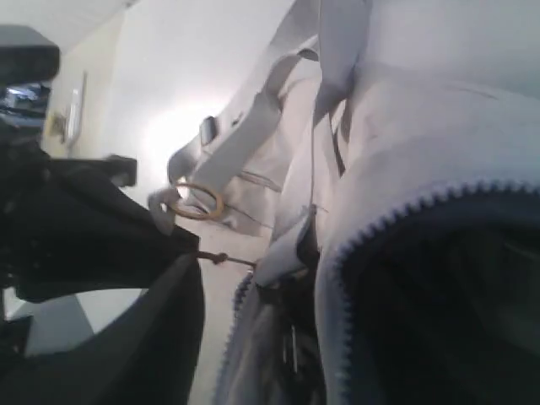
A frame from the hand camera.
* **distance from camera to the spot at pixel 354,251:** 4 inches
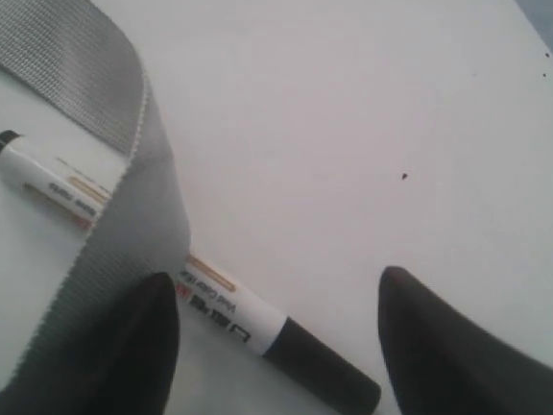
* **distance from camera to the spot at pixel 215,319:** 6 inches
